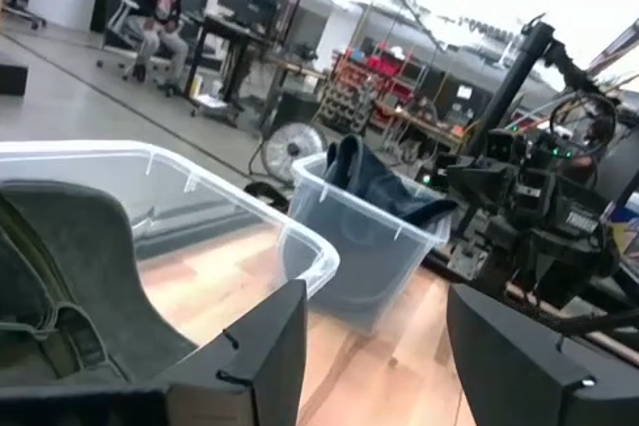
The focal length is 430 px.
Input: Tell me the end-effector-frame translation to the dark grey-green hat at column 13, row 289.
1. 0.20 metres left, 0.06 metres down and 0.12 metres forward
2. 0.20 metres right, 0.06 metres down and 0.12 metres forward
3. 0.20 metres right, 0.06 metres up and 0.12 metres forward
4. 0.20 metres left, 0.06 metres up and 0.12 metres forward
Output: 1. 0.20 metres left, 0.06 metres down and 0.12 metres forward
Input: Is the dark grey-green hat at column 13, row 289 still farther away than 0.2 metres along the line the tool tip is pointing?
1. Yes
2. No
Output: 2. No
